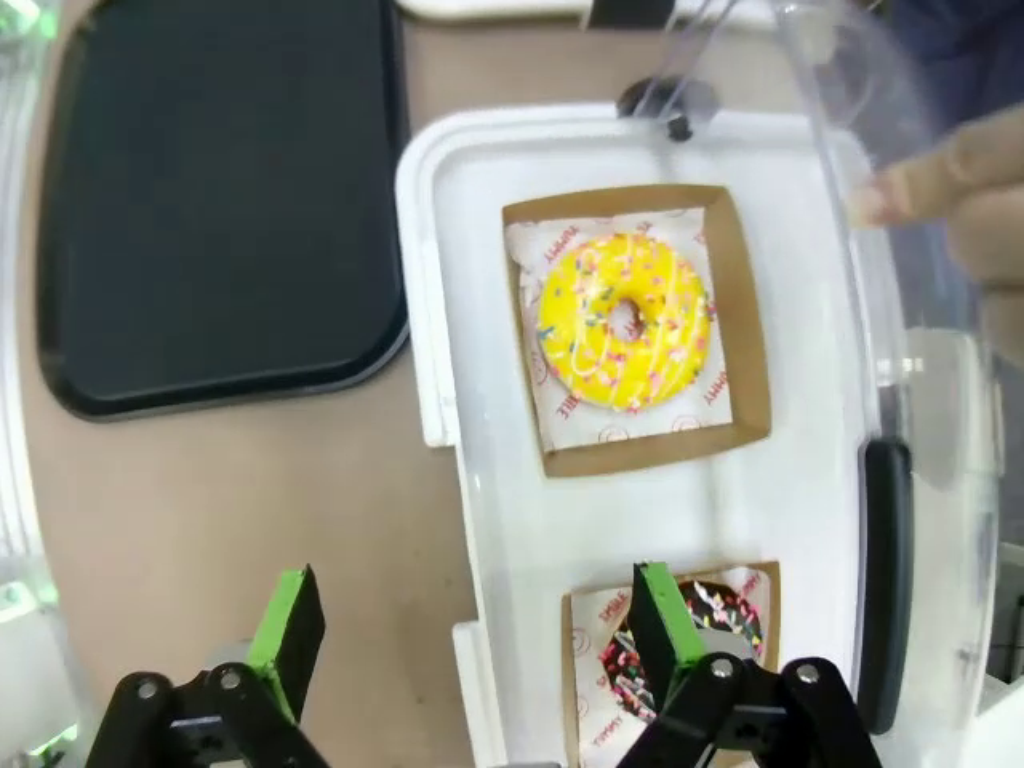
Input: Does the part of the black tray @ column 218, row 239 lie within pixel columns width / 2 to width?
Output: No
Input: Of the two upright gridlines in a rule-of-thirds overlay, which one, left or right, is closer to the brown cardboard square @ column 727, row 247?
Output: Right
